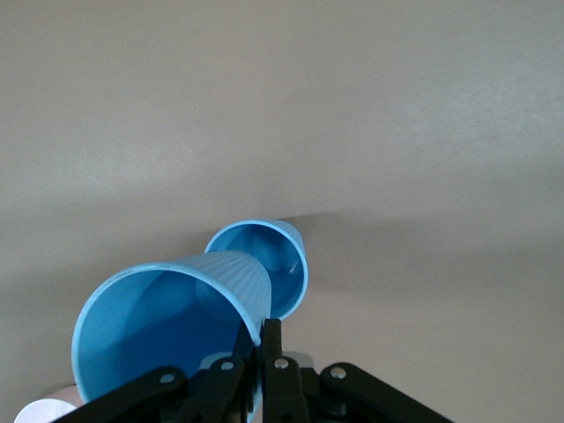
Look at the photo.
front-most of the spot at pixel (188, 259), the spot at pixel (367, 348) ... The spot at pixel (188, 259)
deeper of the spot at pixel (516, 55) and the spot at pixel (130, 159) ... The spot at pixel (130, 159)
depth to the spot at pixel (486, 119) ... 31.6 cm
